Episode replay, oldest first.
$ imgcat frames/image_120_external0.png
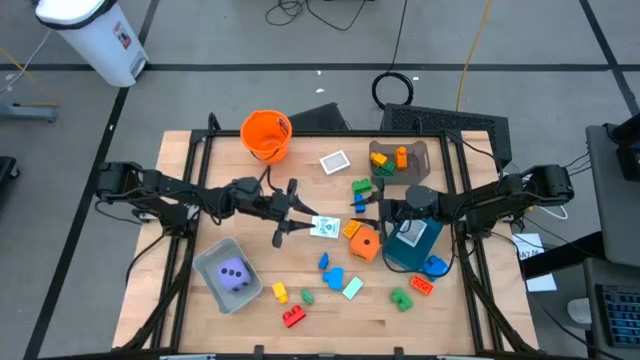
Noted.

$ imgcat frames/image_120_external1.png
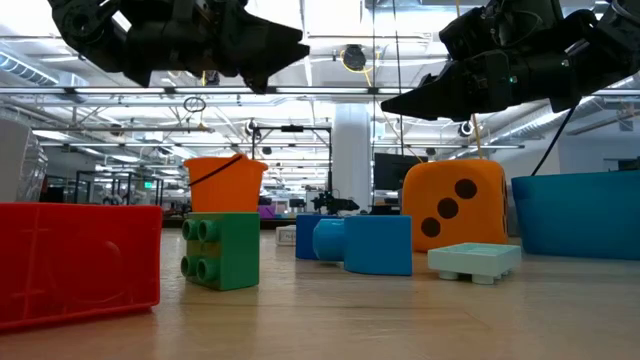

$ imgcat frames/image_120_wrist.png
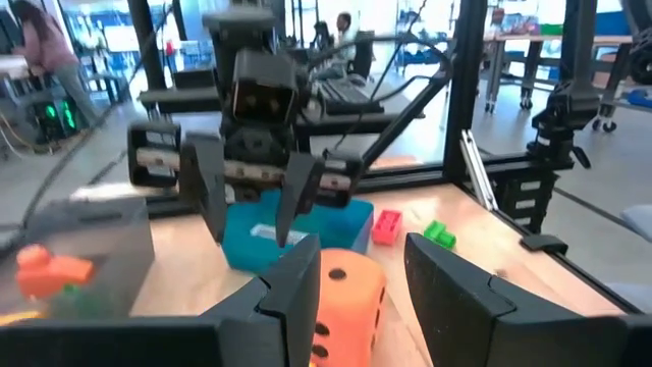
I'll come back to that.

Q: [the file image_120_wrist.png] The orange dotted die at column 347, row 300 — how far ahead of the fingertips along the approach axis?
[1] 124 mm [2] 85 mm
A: 1
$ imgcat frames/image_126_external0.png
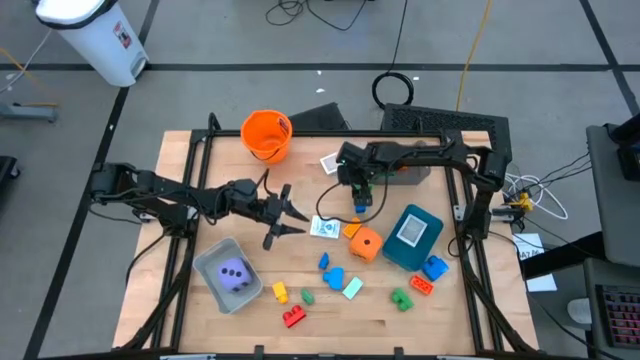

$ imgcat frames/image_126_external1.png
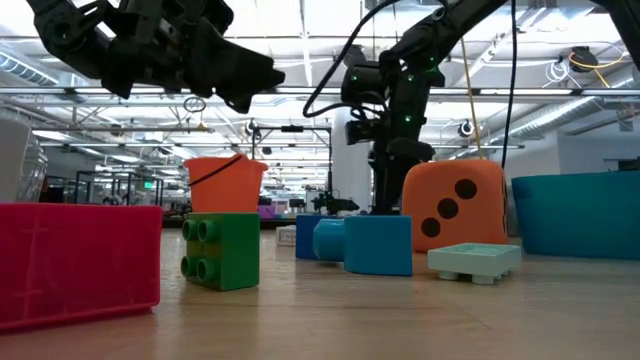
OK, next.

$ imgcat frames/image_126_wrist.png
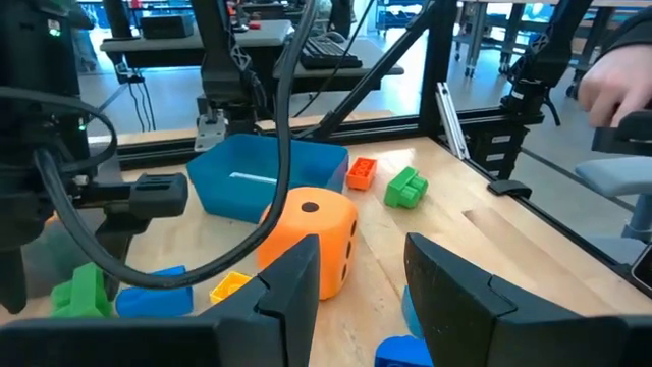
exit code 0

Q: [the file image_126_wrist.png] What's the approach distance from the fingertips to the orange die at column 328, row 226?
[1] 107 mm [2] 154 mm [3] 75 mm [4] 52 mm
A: 2
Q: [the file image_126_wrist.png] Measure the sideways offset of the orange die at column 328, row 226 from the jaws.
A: Left 11 mm
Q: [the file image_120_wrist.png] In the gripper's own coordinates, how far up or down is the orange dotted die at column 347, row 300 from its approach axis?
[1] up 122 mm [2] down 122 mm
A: 2
